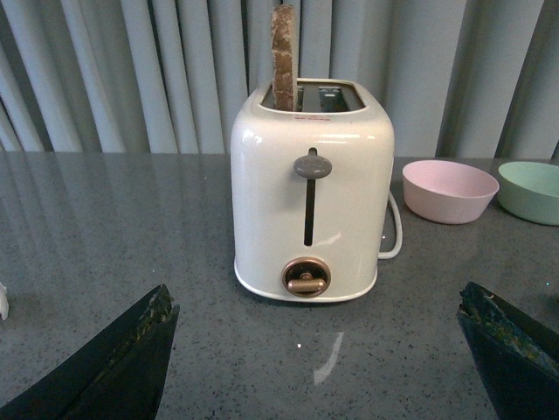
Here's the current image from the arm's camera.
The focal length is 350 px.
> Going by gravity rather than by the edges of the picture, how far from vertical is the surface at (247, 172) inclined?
5 degrees.
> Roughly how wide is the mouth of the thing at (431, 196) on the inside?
11.5cm.
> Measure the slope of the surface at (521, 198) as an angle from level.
74 degrees.
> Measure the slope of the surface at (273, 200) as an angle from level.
87 degrees.
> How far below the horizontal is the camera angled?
28 degrees.
